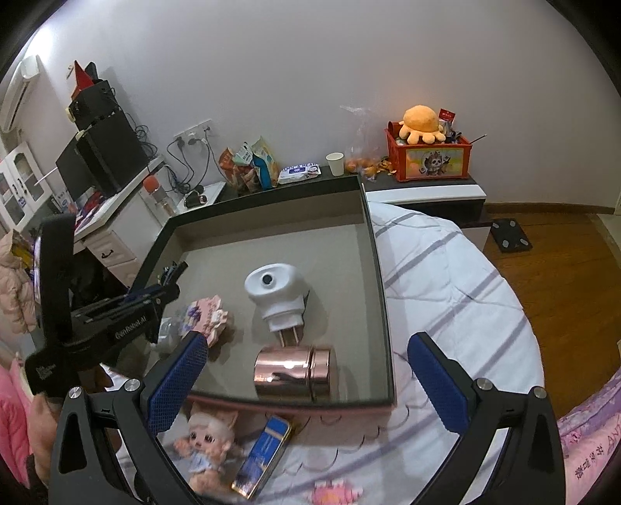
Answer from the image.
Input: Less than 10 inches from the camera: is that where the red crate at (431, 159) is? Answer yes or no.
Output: no
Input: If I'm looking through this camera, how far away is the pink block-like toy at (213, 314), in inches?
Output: roughly 8.4 inches
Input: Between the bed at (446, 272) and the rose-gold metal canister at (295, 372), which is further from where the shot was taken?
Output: the bed
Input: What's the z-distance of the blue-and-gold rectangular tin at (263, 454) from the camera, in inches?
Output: roughly 5.4 inches
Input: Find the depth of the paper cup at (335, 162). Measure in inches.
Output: roughly 37.0 inches
